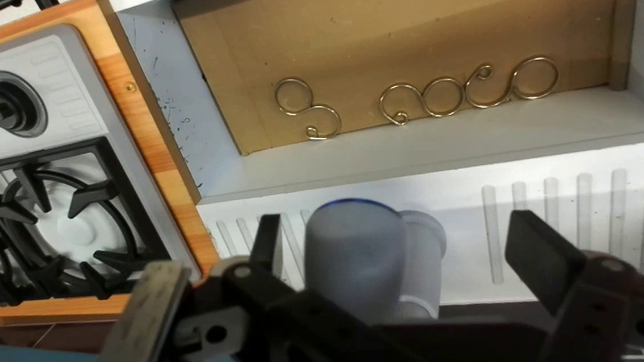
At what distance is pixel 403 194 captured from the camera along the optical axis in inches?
12.16

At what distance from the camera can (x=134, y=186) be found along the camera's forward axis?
333mm

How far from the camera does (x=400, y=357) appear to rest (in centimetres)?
7.3

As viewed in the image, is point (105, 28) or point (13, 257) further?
point (13, 257)

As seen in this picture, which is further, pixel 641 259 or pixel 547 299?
pixel 641 259

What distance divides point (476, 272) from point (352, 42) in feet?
0.71

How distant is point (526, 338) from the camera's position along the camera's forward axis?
0.09 m

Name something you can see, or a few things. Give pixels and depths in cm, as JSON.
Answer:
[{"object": "sink basin", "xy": [430, 147], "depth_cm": 33.0}, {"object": "stove", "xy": [76, 228], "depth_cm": 35.3}]

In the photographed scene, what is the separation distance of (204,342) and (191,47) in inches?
13.08

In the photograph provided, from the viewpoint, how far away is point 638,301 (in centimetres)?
10.9

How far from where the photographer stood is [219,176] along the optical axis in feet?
1.28

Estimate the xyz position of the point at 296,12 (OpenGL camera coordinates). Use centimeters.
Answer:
(-2.2, 14.3, -35.5)

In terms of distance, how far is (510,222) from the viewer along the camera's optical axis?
0.16m

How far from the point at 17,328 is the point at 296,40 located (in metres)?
0.42

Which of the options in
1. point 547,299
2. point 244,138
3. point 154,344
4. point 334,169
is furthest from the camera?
point 244,138

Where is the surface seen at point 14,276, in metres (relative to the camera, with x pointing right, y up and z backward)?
(-0.294, -0.092, -0.402)

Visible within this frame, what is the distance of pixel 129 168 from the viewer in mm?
328

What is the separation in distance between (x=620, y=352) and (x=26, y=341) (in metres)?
0.52
